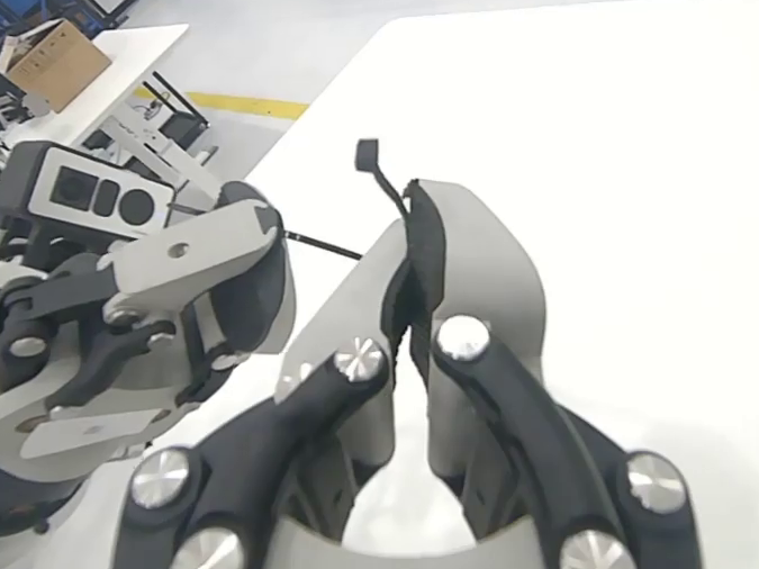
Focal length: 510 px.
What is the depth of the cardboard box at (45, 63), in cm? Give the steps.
Real size: about 21.9 cm
Endpoints: (21, 88), (78, 30)
Size in pixels = sqrt((78 - 21)^2 + (88 - 30)^2) = 81 px
Depth = focal length * real size / size in pixels = 510 * 21.9 / 81 = 137.9 cm
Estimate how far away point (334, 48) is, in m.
2.323
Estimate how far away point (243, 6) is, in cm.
325.7
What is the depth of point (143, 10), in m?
4.385
